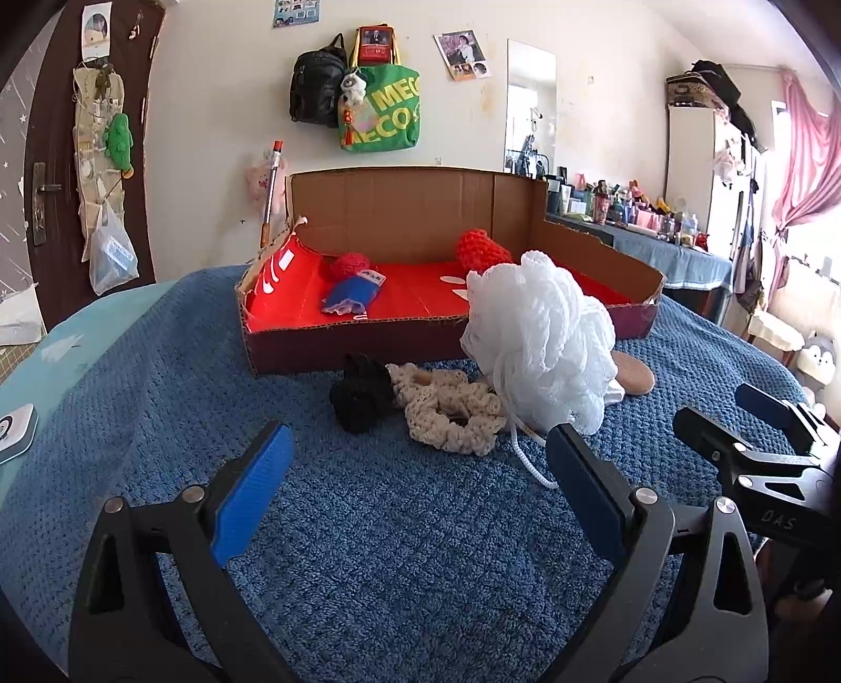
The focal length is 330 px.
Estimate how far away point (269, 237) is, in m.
1.215
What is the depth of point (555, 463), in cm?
9.7
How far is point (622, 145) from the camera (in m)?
1.422
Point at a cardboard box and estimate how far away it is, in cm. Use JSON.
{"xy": [336, 346], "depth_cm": 20.2}
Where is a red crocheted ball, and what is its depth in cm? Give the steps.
Position in the image: (349, 264)
Opposite edges: (329, 272), (367, 257)
Size in pixels = sqrt((367 - 329)^2 + (272 - 257)^2) = 41 px
Actual size ≈ 5.0 cm
Distance from the camera = focal length * actual size / size in pixels = 330 * 5.0 / 41 = 40.2 cm
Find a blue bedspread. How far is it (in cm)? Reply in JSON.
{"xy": [367, 551], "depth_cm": 10.5}
